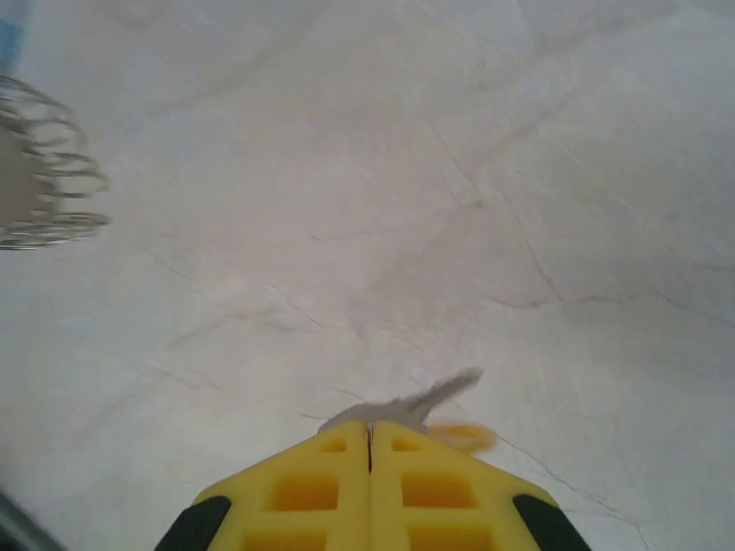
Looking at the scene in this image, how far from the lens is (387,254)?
0.24 m

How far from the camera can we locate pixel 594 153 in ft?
0.64

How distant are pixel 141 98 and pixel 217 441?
0.987 feet

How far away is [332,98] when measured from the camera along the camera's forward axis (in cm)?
27.7

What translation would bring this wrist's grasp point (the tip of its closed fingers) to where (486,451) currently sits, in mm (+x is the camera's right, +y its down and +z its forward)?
(53, 41, 103)

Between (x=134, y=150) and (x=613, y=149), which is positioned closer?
(x=613, y=149)

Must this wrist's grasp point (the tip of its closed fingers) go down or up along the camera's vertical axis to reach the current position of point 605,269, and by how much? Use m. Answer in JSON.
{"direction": "up", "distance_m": 0.038}

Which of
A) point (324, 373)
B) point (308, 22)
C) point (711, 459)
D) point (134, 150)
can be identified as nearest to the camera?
point (711, 459)

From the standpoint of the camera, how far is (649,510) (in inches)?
6.42

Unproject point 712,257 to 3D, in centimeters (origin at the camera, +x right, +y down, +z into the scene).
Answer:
(13.1, -0.7, 16.7)

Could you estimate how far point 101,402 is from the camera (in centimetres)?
34.5

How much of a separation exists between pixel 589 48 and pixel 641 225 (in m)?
0.09

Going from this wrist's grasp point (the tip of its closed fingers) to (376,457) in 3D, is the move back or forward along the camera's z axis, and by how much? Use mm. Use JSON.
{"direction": "back", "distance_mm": 18}

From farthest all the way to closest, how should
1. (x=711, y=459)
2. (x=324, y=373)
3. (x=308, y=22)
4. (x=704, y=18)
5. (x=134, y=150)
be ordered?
1. (x=134, y=150)
2. (x=308, y=22)
3. (x=324, y=373)
4. (x=704, y=18)
5. (x=711, y=459)

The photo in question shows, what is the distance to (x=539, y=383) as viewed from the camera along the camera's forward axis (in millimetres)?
190

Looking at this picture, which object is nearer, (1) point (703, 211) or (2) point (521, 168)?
(1) point (703, 211)

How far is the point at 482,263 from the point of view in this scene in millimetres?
211

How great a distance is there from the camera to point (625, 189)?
0.608 ft

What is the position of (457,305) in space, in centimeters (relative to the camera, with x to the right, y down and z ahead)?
(4.5, 1.4, 21.4)

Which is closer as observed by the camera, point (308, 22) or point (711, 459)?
point (711, 459)

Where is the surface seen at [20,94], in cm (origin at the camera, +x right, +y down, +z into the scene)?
(-40.6, -21.7, 53.1)

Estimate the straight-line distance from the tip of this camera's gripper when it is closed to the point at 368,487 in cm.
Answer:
2.8

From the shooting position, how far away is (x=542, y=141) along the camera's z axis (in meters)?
0.21

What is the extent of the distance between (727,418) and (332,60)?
26.9 cm

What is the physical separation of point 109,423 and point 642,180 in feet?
1.22

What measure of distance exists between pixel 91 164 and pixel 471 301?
1.263ft

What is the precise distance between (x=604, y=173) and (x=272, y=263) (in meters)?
0.18
